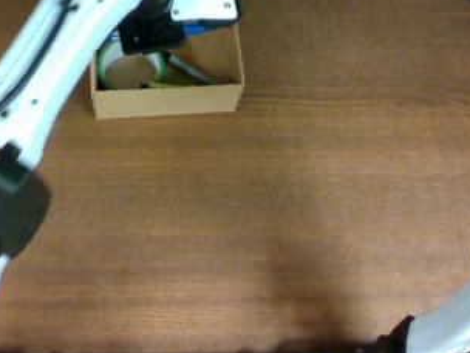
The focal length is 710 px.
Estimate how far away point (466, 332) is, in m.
0.597
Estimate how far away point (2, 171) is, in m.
0.481
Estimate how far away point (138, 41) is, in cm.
71.2
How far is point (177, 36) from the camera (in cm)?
71.1
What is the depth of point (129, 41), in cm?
71.3
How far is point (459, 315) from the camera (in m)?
0.611
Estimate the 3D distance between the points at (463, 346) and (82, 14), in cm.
43.4
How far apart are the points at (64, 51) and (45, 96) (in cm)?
3.6
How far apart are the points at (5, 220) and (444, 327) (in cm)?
41.1
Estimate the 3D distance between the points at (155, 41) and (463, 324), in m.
0.375
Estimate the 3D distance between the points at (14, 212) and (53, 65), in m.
0.107
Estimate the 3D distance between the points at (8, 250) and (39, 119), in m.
0.106
